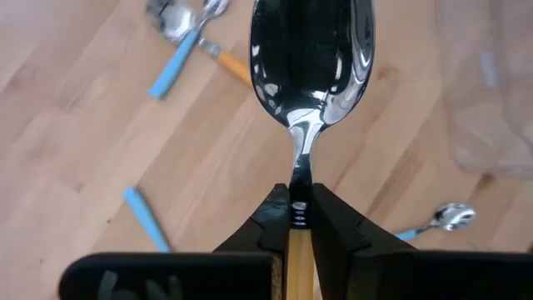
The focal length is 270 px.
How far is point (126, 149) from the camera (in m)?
0.305
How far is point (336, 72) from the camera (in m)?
0.094
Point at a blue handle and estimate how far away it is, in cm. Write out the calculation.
Location: (163, 83)
Opposite edges: (154, 97), (199, 30)
Apparent size = sqrt((199 - 154)**2 + (97 - 30)**2) = 81 px
Real size ~ 9.4 cm
Distance = focal length * real size / apparent size = 270 * 9.4 / 81 = 31.3 cm
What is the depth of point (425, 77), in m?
0.320
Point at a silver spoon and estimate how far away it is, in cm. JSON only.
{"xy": [454, 216], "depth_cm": 29.9}
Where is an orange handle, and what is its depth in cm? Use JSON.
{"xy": [228, 61], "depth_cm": 30.7}
